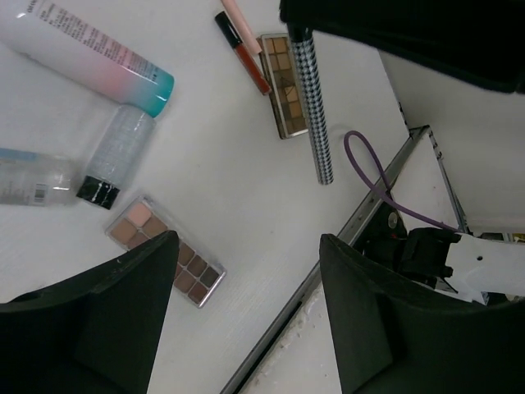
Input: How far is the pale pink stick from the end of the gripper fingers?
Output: 12.2 inches
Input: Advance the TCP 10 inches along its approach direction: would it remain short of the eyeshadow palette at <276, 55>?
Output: Yes
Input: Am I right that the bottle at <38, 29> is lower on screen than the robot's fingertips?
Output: No
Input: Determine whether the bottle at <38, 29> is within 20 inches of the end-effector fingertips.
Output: Yes
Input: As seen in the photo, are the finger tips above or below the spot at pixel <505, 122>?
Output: Below
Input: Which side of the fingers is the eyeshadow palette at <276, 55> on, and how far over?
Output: Right by 1.0 inches
